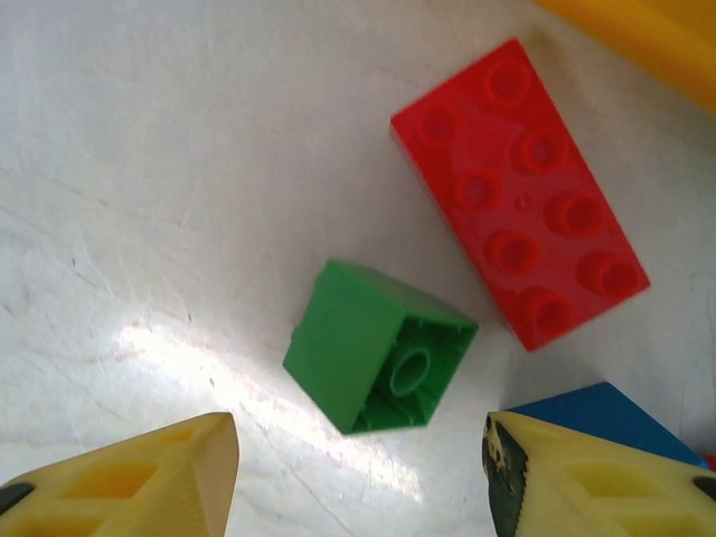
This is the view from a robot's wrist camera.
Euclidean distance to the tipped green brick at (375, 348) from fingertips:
2 cm
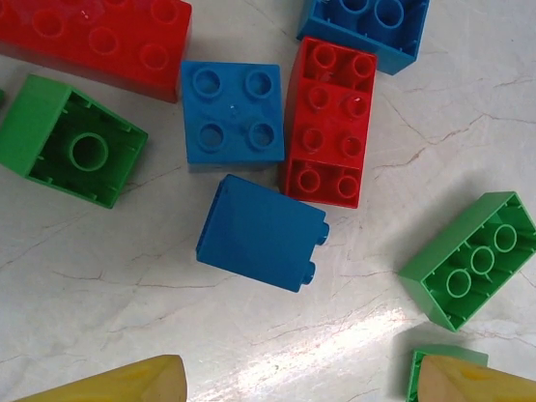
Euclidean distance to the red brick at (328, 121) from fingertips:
10 cm
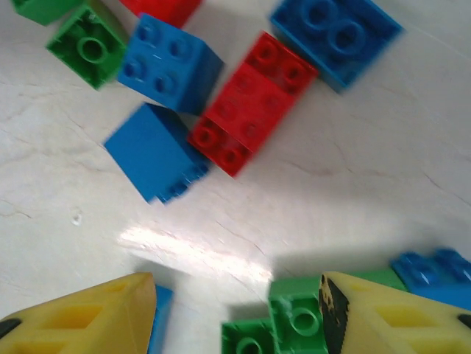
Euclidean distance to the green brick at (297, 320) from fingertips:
7 cm
